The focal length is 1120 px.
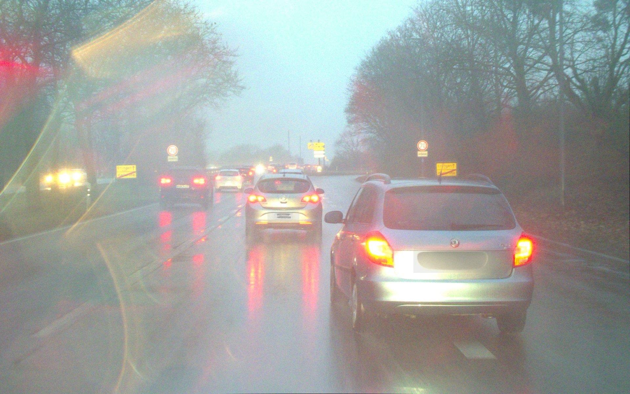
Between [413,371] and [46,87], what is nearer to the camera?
[413,371]

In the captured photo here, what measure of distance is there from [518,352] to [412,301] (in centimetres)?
98

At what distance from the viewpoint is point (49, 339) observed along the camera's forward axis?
10.0 metres

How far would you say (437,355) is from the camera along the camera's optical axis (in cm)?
926

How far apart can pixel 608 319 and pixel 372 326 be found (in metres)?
1.95

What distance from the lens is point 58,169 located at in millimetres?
49918

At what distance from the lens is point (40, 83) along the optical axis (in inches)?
1612

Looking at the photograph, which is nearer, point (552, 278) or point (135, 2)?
point (552, 278)

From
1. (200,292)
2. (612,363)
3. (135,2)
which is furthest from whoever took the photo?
(200,292)

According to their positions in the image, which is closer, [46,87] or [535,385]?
[535,385]

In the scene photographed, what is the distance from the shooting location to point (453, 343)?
366 inches

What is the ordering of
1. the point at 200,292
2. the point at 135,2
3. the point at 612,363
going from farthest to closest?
the point at 200,292 → the point at 135,2 → the point at 612,363

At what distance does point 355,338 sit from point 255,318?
1546 centimetres

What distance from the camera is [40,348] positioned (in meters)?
9.49

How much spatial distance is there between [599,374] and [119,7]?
33.1m

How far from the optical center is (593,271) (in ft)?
30.6

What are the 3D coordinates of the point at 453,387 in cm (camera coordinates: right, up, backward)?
(116, -159, -923)

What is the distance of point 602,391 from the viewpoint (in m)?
9.22

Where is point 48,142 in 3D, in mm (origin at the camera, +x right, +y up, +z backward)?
(-9792, 1844, -41564)

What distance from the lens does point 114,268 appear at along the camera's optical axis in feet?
165

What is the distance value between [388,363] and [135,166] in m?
42.2

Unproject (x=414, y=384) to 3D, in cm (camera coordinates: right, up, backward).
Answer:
(83, -156, -927)

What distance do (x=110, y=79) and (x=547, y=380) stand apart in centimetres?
4272
